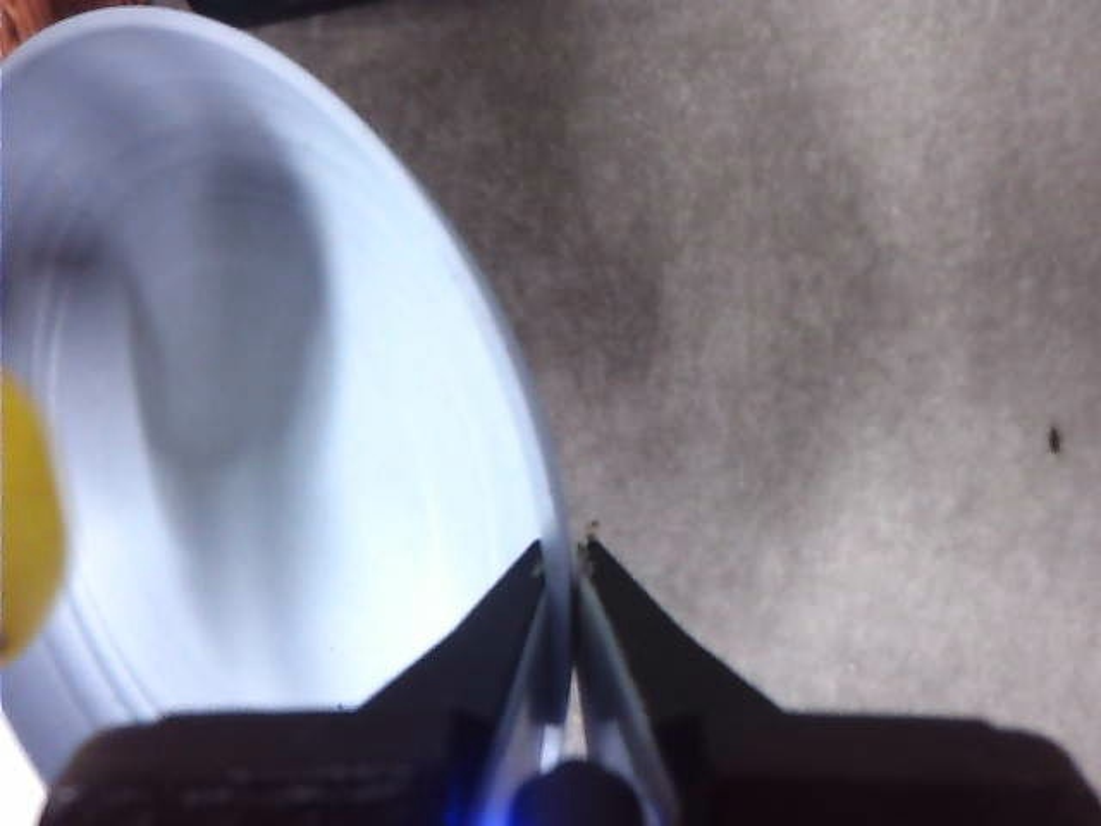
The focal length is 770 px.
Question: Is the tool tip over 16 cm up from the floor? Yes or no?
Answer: No.

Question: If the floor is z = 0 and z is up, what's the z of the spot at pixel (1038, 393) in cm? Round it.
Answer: 0 cm.

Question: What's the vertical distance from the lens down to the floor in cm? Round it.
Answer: 19 cm.

